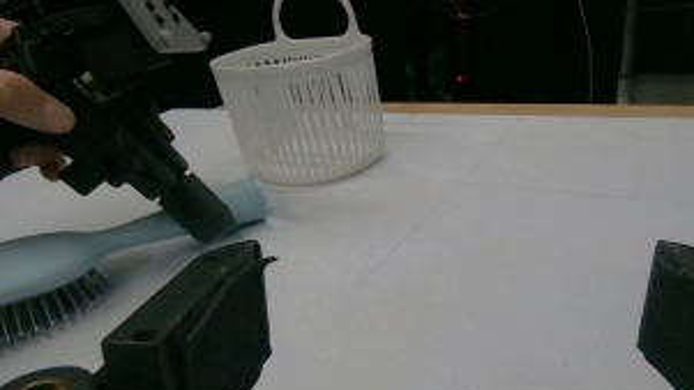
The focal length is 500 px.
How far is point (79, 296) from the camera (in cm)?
28.9
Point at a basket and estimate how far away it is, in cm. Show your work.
Location: (303, 107)
Edges: (228, 110), (371, 59)
Span in the image = sqrt((371 - 228)^2 + (110 - 59)^2) = 152 px
Actual span: about 11.6 cm
Distance from the camera = focal length * actual span / span in the image = 500 * 11.6 / 152 = 38.2 cm
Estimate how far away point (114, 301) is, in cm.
29.1
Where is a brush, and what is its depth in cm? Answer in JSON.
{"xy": [31, 266], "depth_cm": 26.4}
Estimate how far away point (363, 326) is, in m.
0.239
